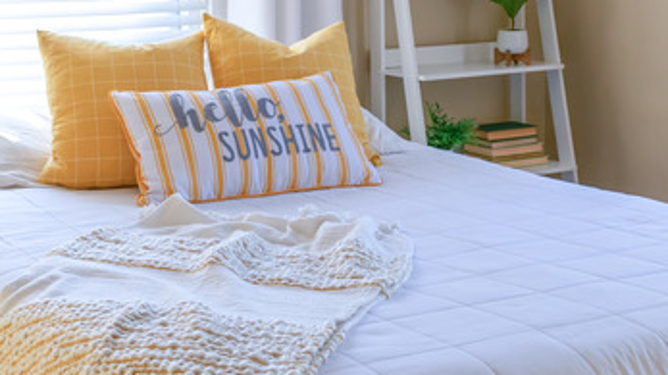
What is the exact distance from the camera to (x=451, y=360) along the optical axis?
6.31 ft

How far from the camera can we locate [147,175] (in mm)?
3048

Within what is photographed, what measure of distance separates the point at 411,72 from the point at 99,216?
156cm

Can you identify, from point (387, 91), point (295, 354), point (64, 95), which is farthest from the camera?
point (387, 91)

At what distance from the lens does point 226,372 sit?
183 centimetres

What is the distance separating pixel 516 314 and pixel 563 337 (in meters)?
0.12

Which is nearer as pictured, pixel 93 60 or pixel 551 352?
pixel 551 352

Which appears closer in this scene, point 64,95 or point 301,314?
point 301,314

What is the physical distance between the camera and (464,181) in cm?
329

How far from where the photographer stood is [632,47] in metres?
4.45

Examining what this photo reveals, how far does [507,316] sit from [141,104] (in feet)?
4.30

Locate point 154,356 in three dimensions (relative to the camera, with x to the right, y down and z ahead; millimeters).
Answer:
(-253, 239, 1882)

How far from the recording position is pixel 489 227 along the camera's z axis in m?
2.78

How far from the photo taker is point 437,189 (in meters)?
3.21

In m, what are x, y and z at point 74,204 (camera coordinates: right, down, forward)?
(-0.59, 0.04, 2.99)

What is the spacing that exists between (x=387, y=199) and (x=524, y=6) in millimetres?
1815

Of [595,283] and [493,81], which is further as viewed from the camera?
[493,81]

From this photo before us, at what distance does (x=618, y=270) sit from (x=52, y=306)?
100 centimetres

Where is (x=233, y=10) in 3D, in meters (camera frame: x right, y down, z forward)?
(-0.31, -0.55, 4.08)

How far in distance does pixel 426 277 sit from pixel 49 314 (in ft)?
2.21

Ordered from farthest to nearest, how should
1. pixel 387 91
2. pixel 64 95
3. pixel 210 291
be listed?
pixel 387 91
pixel 64 95
pixel 210 291

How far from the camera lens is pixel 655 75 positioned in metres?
4.37

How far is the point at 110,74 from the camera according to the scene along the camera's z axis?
3.28 metres
